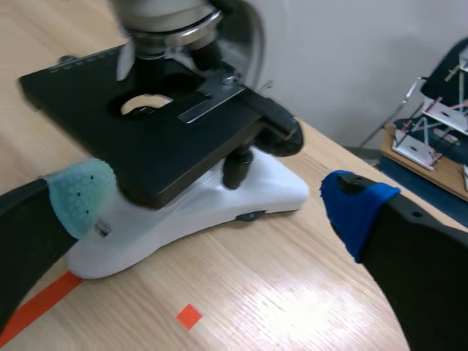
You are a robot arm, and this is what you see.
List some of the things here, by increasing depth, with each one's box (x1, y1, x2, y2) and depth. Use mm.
red tape strip: [0, 271, 83, 348], 266 mm
red square sticker: [176, 304, 202, 331], 297 mm

